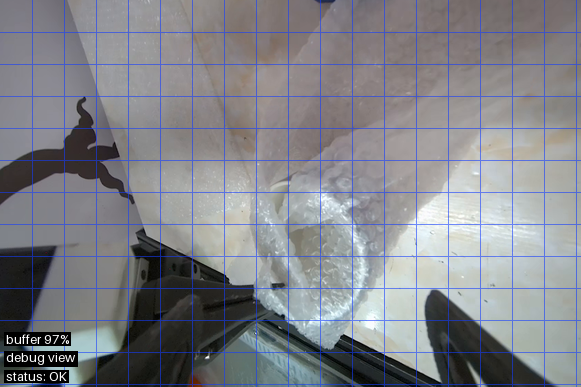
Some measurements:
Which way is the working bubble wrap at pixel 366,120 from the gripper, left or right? Right
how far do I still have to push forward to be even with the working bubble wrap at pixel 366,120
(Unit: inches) Approximately 5.3in
